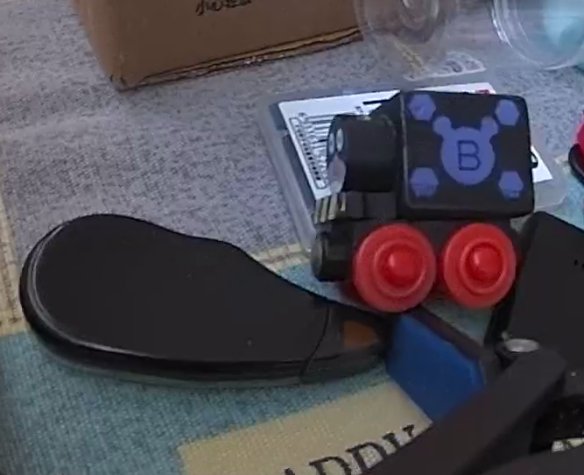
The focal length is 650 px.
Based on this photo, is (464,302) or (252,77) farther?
(252,77)

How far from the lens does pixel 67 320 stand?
138 millimetres

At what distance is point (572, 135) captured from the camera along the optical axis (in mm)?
220

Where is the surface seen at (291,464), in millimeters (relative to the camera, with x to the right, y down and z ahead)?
(1, 50, 140)

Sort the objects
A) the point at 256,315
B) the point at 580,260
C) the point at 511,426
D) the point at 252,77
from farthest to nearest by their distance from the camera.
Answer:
the point at 252,77 > the point at 580,260 > the point at 256,315 > the point at 511,426

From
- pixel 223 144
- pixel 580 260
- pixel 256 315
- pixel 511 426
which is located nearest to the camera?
pixel 511 426

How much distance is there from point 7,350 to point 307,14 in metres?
0.143

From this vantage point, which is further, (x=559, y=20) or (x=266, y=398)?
(x=559, y=20)

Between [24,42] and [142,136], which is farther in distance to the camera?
[24,42]

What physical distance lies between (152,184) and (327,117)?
0.055 metres

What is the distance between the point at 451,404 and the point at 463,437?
0.041m

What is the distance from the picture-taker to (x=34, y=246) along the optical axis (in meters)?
0.150

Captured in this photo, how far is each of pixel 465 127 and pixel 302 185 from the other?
4.9 cm

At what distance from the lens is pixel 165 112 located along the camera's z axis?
0.199 metres

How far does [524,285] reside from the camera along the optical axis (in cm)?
16.5

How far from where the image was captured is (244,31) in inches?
8.04

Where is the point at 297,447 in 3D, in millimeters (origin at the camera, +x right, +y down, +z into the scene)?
(2, 47, 142)

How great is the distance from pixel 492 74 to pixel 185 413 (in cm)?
15.3

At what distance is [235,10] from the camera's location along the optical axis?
196 millimetres

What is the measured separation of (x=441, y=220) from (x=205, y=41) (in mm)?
99

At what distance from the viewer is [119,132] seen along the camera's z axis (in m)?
0.188

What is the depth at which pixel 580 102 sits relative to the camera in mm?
233

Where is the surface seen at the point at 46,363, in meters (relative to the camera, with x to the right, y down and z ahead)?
(-0.056, 0.031, 0.144)
